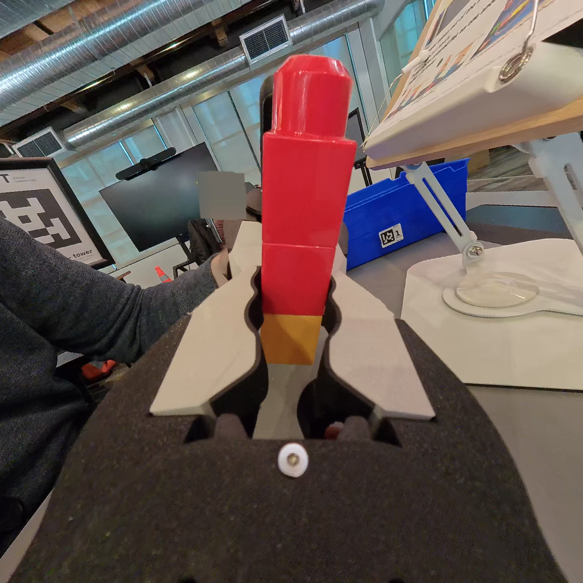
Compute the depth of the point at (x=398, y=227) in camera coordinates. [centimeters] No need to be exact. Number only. 43
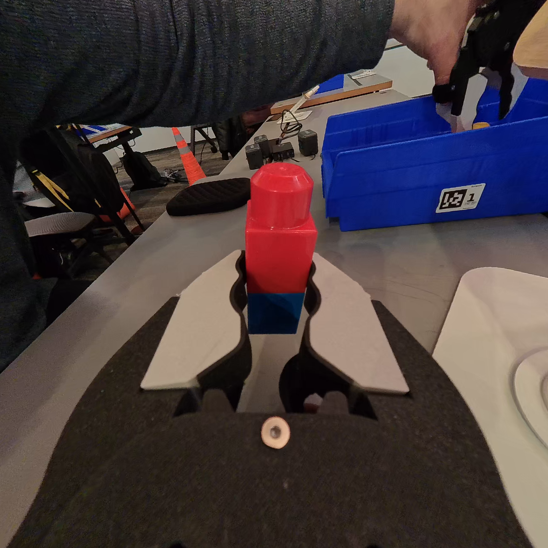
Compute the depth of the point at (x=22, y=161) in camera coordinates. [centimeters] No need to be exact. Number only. 122
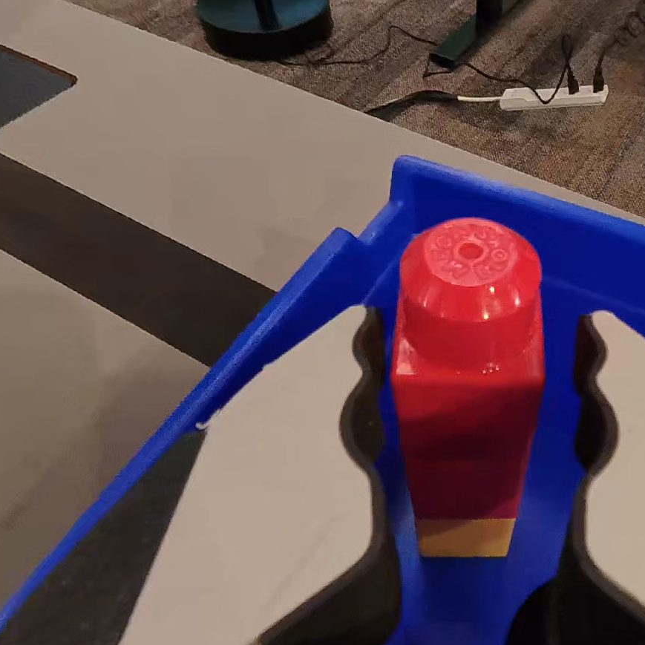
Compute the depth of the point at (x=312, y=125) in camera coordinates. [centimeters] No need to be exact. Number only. 38
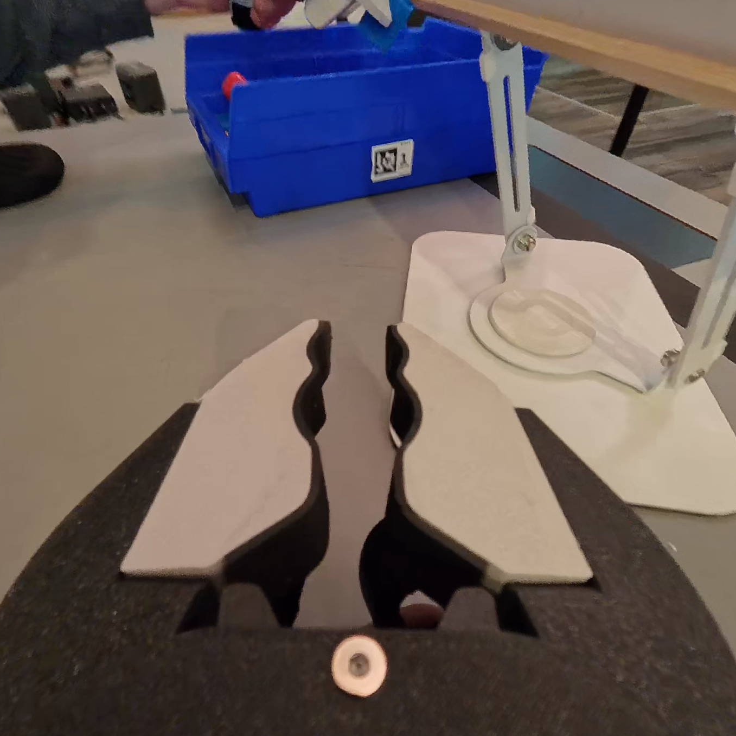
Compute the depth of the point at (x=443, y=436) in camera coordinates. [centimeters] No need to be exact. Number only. 9
